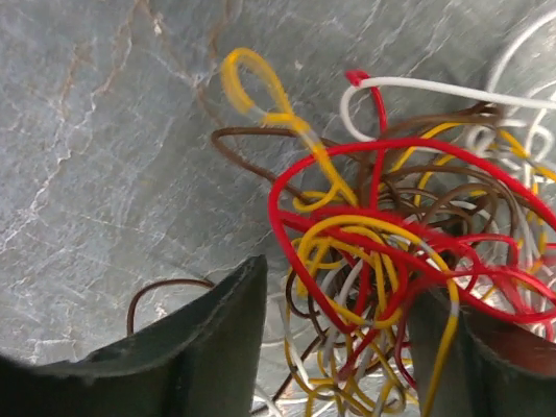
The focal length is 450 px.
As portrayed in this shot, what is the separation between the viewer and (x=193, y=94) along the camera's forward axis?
0.128 meters

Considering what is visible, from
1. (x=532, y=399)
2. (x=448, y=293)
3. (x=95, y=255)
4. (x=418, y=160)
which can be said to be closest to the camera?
(x=532, y=399)

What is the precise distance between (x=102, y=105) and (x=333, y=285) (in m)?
0.085

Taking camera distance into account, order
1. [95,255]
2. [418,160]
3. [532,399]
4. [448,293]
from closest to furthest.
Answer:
[532,399]
[448,293]
[418,160]
[95,255]

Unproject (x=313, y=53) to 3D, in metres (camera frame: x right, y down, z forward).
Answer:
(0.010, -0.041, 0.119)

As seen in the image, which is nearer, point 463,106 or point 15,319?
point 463,106

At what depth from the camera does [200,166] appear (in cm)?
14.0

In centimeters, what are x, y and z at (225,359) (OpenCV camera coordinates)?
(-1.0, 3.0, 9.2)

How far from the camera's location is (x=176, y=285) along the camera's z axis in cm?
16.6

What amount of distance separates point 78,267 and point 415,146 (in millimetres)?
120

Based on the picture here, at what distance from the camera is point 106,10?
119mm

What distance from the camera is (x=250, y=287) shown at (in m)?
0.117

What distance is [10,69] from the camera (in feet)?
0.422

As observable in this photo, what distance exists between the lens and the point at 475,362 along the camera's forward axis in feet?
0.218

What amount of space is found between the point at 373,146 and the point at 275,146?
0.029 metres

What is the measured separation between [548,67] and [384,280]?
0.075 meters

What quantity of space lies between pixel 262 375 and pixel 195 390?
0.408 ft

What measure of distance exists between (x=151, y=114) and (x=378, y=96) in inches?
2.52

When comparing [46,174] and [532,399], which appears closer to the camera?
[532,399]

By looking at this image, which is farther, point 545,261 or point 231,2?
point 545,261

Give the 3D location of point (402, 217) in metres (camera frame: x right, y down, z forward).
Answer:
(0.037, 0.003, 0.130)

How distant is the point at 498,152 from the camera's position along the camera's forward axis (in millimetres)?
128

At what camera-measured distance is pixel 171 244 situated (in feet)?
0.514
